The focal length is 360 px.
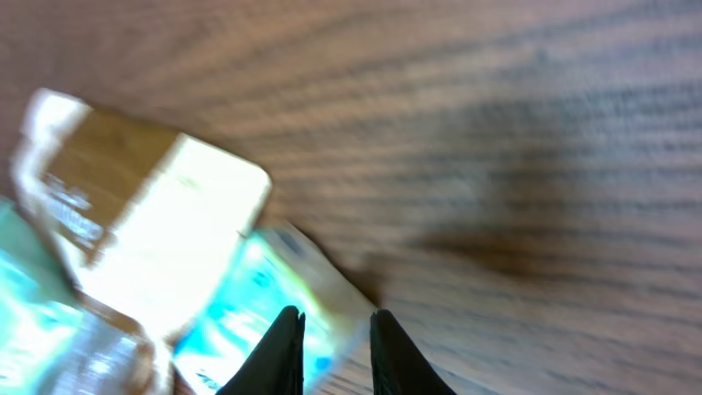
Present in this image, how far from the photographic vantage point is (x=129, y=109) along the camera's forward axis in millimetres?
189

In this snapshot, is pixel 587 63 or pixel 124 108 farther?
pixel 124 108

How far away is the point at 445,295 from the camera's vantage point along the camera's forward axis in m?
0.122

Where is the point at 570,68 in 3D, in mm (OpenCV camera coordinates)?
(65, -37, 102)

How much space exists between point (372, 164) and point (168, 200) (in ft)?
0.274

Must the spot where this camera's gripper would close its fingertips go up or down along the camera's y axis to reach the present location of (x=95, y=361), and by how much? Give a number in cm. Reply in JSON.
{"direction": "down", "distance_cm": 3.3}

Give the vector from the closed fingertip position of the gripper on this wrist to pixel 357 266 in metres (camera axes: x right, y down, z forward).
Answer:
(0.004, -0.008, 0.041)

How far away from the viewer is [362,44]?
0.426ft

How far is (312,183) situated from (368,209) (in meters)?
0.026

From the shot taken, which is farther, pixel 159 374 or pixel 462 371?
pixel 159 374

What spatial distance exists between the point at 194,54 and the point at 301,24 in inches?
2.35

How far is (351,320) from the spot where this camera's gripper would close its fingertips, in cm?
2.6

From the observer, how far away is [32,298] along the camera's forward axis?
0.154 meters

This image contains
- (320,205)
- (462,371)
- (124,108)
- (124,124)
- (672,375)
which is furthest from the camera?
(124,108)

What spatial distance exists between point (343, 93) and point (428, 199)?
5.1 cm

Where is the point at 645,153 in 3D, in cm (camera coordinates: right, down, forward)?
(8.1, -1.2, 9.6)

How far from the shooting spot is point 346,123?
0.134 m

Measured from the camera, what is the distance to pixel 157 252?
13.9 centimetres

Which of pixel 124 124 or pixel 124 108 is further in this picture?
pixel 124 108

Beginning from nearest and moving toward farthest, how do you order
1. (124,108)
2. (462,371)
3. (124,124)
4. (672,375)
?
1. (672,375)
2. (462,371)
3. (124,124)
4. (124,108)

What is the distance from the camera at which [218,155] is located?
15.1cm

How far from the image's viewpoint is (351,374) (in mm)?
140

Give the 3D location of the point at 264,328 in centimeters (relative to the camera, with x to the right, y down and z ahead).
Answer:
(-2.9, 4.6, 12.2)

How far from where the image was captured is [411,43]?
0.122 m

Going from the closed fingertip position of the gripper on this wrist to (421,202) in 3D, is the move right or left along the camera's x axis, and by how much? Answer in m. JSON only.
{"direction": "right", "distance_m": 0.026}

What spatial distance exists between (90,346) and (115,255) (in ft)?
0.127

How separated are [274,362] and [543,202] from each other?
89 mm
